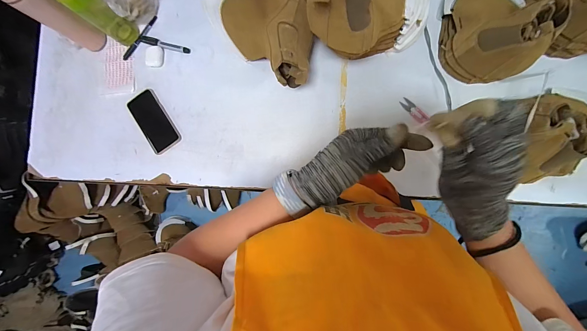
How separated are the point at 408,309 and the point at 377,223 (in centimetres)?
10.8

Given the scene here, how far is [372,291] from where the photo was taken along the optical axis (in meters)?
0.215

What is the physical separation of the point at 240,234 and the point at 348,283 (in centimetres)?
15.3

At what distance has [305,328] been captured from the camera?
185mm

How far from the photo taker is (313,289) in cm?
21.2

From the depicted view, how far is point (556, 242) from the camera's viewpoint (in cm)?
134.7

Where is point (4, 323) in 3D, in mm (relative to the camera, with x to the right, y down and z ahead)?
(-1591, 867, 1463)

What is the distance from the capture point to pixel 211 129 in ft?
2.218

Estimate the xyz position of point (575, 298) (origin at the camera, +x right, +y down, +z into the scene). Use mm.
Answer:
(1421, 669, 1339)

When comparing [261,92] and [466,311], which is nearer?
[466,311]

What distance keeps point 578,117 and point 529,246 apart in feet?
4.401

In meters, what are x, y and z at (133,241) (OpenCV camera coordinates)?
(-0.933, 0.445, 1.550)

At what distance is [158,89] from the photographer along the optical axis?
0.709 metres

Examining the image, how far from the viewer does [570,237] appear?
1301mm

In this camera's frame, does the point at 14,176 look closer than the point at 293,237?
No

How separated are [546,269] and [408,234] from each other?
1706 mm

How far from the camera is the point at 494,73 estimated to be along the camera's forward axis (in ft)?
1.783

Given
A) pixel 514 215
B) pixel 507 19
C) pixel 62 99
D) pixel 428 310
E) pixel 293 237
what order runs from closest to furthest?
pixel 428 310 < pixel 293 237 < pixel 507 19 < pixel 62 99 < pixel 514 215

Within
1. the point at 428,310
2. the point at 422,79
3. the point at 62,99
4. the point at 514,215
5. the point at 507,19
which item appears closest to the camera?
the point at 428,310

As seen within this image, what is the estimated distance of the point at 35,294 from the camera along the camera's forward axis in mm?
1573

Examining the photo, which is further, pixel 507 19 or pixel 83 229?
pixel 83 229

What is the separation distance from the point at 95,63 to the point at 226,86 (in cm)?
38.7

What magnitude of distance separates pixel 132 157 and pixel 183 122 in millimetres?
167
